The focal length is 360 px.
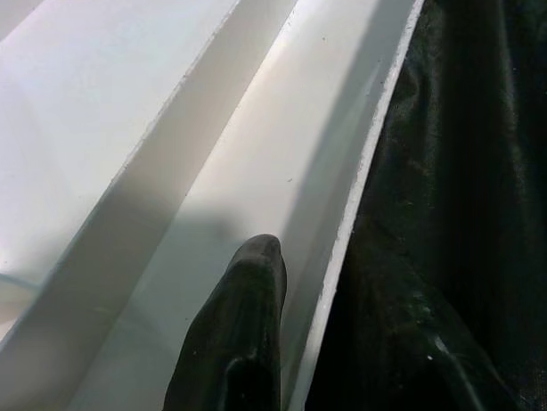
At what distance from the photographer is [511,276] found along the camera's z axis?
9.6cm

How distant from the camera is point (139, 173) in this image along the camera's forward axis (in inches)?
4.34

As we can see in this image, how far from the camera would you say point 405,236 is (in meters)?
0.11

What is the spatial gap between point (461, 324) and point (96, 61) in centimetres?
20.7

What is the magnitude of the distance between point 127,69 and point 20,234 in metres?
0.09

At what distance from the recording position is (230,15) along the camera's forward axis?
5.22 inches

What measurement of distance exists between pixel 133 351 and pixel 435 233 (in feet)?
0.34

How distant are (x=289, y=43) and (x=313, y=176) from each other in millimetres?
78

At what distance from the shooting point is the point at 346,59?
0.521 feet

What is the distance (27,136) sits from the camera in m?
0.17

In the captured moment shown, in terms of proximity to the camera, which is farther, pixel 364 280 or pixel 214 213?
pixel 214 213

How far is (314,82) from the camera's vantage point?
0.16 metres

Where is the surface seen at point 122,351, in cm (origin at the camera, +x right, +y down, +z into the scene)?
(-4.9, 4.7, 11.6)

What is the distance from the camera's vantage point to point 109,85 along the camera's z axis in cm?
18.1

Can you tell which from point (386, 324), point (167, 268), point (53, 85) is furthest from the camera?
point (53, 85)

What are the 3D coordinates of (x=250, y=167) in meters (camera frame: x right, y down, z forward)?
(-0.009, -0.015, 0.141)

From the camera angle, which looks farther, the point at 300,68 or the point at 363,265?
the point at 300,68

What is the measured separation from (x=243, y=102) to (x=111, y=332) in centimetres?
10.4

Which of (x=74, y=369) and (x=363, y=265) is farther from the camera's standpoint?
(x=74, y=369)

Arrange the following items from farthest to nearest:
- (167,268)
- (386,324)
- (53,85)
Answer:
(53,85)
(167,268)
(386,324)

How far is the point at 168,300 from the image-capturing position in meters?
0.12

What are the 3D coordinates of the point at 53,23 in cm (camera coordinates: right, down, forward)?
(-13.2, -10.9, 21.2)

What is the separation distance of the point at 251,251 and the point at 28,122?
0.16m
